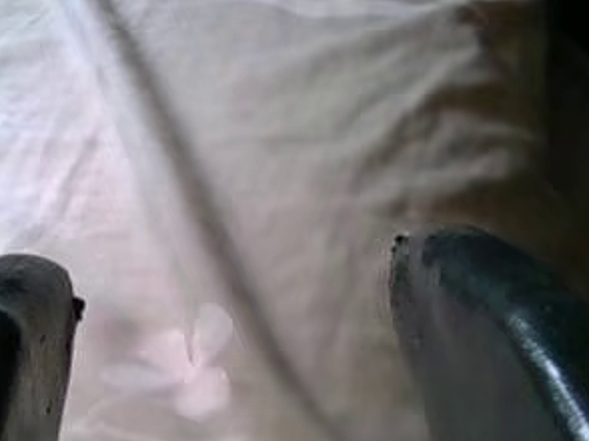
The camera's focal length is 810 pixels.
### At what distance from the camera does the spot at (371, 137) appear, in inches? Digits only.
11.7

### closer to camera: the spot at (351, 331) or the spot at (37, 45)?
spot at (351, 331)

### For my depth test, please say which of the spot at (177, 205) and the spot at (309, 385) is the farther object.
spot at (177, 205)

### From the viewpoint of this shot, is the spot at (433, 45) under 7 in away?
No

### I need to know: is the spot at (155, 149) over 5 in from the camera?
Yes

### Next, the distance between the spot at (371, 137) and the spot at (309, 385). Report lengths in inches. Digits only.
4.5

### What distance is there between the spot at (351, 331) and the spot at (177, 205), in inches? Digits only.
3.4

